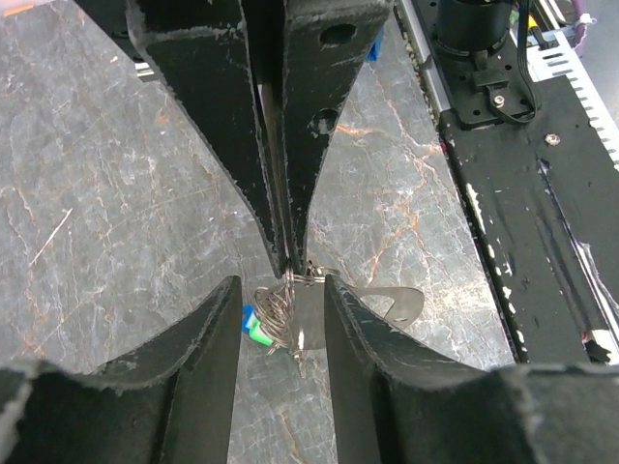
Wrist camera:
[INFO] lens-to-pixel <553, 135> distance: 35.7 cm
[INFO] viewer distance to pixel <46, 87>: 49.4 cm
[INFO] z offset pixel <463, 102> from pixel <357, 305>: 26.4 cm
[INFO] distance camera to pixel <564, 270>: 32.1 cm
